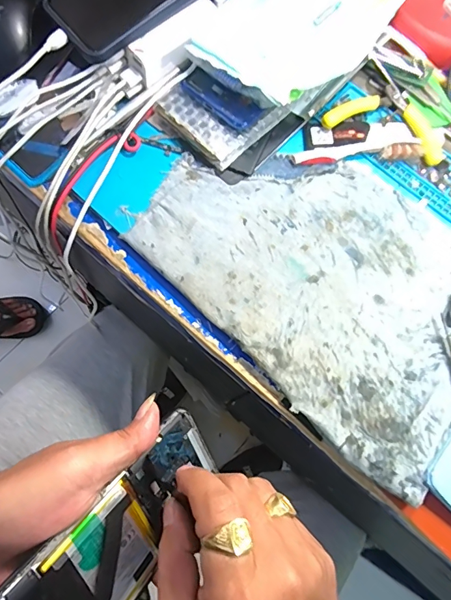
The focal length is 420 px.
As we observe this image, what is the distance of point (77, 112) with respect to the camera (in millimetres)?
371

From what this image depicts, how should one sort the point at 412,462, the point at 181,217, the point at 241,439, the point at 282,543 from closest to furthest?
the point at 282,543 → the point at 412,462 → the point at 181,217 → the point at 241,439

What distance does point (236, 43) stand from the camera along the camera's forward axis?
13.25 inches

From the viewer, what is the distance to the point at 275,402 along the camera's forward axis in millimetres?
321

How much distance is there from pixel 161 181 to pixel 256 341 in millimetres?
156

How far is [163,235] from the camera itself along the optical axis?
0.34 meters

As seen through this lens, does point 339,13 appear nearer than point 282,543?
No

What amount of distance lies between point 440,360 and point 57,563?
0.29 m

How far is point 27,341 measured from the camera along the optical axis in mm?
1085

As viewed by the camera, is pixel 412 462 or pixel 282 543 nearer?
pixel 282 543

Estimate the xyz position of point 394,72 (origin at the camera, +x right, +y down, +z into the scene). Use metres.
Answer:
(0.149, -0.204, 0.396)

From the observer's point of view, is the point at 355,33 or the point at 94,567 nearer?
the point at 94,567

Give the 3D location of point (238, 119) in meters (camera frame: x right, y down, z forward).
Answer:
(0.009, -0.147, 0.348)

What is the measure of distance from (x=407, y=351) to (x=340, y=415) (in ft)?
0.24

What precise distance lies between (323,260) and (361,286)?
3.6 cm

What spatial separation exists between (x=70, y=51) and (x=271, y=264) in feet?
0.90

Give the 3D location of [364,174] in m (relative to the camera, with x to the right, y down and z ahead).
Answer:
(0.116, -0.107, 0.371)

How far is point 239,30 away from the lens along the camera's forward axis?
1.115 feet

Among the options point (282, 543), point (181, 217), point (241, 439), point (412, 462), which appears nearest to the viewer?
point (282, 543)

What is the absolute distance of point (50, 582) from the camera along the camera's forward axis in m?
0.20

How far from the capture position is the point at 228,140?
0.35m

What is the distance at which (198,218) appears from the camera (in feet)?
1.14

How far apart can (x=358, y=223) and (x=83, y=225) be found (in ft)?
0.75
